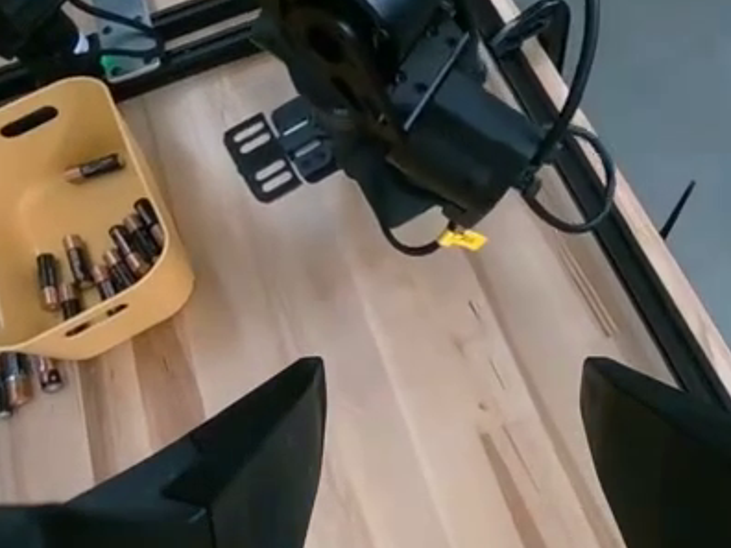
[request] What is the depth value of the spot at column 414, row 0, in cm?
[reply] 24.3 cm
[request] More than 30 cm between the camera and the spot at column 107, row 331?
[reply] Yes
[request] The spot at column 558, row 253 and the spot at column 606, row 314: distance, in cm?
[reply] 5.8 cm
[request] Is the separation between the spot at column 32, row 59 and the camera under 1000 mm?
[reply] Yes
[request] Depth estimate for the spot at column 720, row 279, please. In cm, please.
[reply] 125.6 cm
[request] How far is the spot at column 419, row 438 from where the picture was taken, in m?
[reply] 0.410 m
